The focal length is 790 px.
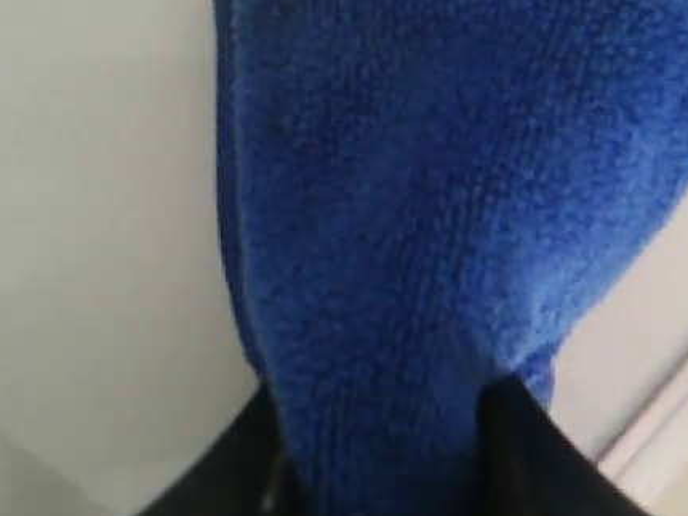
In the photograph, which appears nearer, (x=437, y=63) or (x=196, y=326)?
(x=437, y=63)

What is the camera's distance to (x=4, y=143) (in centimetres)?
12.3

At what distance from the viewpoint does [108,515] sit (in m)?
0.14

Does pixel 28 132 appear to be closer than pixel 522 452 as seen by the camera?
No

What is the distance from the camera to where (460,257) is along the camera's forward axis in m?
0.09

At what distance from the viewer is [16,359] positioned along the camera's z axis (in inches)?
5.14

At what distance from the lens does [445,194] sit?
0.292 ft

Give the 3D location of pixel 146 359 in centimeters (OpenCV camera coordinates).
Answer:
(-3.2, 1.7, 13.5)

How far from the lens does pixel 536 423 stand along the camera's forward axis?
8.9 centimetres

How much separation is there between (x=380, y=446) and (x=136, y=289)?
0.193 ft

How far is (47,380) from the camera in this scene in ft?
0.43

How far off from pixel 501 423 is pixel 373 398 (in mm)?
14

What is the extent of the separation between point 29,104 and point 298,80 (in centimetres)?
5.2

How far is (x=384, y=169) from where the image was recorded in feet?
0.30

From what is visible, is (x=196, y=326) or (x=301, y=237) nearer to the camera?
(x=301, y=237)

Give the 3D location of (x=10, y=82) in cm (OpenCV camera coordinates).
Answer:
(-5.0, -2.7, 12.1)

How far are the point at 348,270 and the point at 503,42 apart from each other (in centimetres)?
3.2
